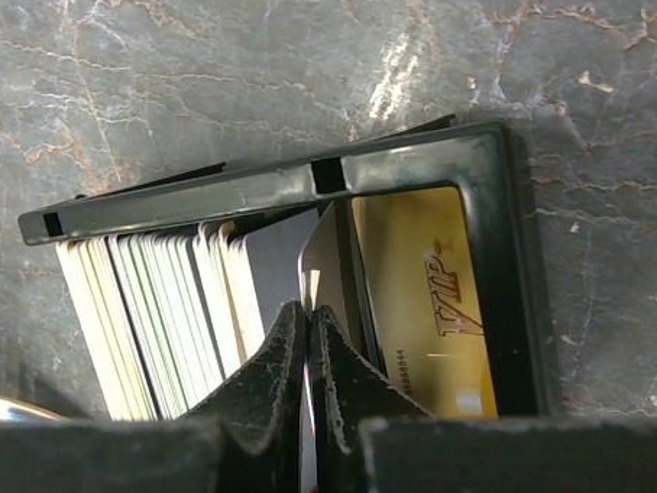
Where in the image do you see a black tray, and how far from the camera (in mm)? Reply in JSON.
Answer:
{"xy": [274, 185], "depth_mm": 121}

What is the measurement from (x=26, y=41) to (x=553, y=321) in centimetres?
25.1

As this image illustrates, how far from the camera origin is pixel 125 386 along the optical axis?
20.1 centimetres

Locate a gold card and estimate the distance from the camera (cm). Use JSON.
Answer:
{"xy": [426, 291], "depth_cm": 18.9}

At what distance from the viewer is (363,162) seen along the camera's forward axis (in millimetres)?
110

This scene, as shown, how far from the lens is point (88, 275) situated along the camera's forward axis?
0.630 ft

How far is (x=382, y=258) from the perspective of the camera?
19.2 cm

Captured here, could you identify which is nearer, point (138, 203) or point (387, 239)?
point (138, 203)

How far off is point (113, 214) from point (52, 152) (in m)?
0.145

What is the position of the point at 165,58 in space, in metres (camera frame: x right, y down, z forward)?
(-0.064, -0.074, 0.221)

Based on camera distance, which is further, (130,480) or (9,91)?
(9,91)

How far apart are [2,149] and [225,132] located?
14.2cm

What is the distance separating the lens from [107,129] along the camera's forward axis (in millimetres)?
246

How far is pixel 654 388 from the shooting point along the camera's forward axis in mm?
174

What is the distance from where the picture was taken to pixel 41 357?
32.0 centimetres

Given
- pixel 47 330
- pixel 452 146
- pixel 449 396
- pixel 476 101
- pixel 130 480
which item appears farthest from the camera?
pixel 47 330

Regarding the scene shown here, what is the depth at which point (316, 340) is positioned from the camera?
0.116m

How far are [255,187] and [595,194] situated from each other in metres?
0.103

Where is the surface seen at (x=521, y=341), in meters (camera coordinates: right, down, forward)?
(0.036, 0.018, 0.107)
